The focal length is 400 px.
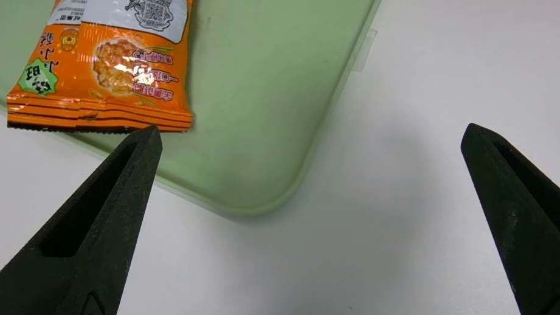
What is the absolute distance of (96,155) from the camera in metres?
0.258

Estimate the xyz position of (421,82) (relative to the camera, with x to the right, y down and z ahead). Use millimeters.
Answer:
(83, -44, 232)

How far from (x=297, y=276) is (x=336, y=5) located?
6.70 inches

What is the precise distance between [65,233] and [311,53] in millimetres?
198

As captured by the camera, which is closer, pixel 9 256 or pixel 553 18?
pixel 553 18

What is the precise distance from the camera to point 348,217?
0.216 metres

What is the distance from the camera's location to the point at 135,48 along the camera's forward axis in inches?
8.83

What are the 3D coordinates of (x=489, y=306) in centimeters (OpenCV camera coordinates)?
(10.1, 7.2, 19.1)

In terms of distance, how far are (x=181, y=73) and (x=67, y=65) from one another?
0.208 ft

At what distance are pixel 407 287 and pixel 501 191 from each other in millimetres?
119

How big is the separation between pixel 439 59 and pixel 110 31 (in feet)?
0.630

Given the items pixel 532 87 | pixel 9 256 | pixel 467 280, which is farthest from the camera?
pixel 9 256

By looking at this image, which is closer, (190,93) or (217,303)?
(217,303)

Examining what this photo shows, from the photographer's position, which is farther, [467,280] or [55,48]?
[55,48]

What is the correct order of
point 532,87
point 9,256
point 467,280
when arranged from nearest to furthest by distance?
1. point 467,280
2. point 532,87
3. point 9,256

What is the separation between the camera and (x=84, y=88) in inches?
8.97

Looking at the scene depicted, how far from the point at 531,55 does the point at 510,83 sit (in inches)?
0.85

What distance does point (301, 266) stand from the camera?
213 mm

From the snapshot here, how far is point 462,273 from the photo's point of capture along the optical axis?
0.648ft

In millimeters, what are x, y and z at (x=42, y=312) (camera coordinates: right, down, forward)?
(-37, 24, 60)

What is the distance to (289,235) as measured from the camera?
0.219 meters

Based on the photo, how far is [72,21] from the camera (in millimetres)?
226

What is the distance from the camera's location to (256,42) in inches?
10.17
